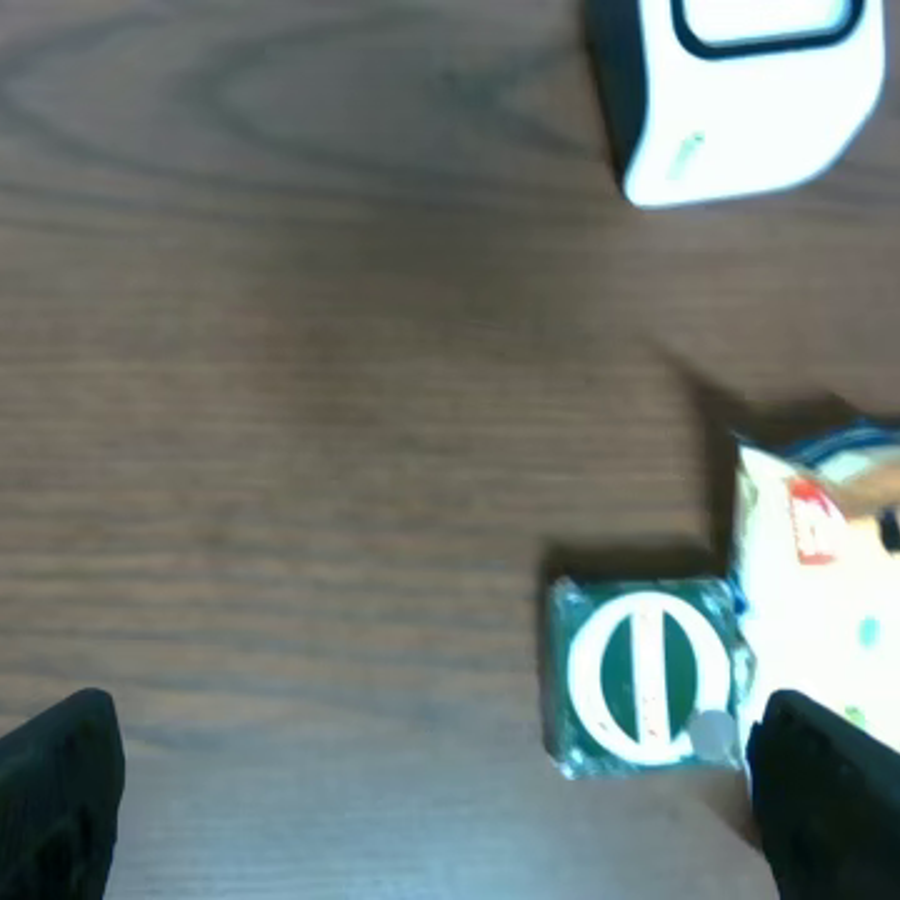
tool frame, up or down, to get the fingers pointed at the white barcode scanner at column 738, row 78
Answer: up
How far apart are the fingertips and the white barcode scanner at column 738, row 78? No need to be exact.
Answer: 0.26 m
